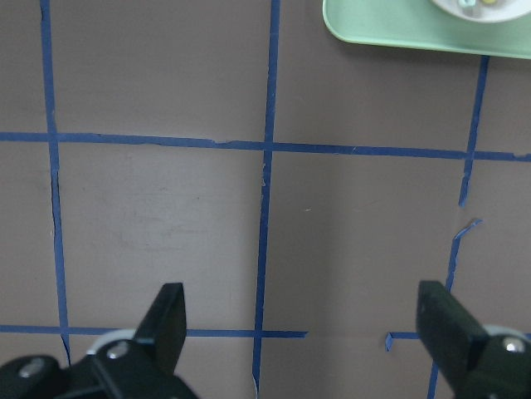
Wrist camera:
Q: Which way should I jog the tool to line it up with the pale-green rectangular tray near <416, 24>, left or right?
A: right
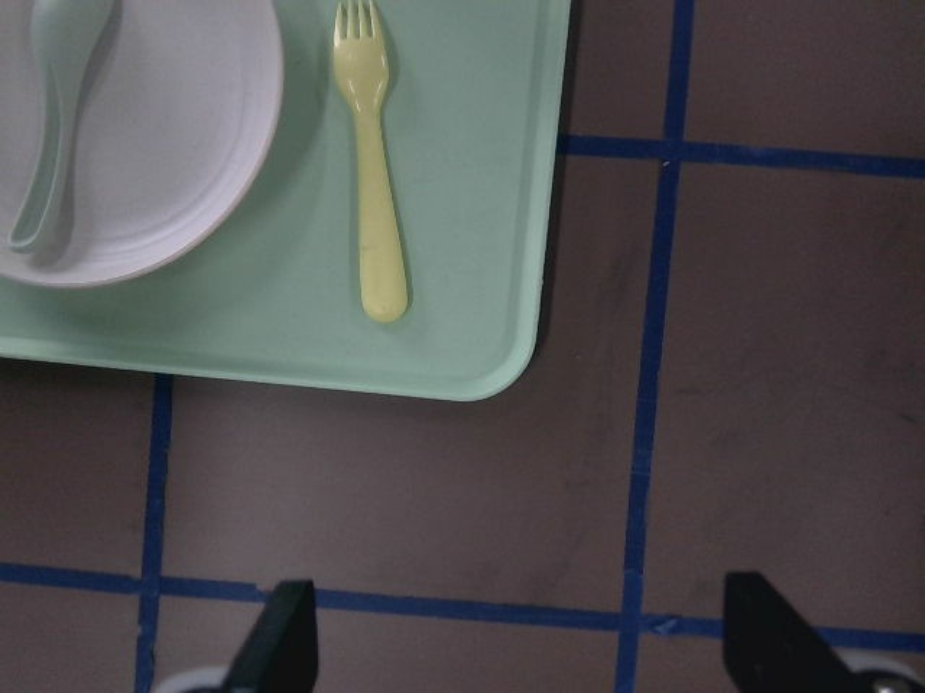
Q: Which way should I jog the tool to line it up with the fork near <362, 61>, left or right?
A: left
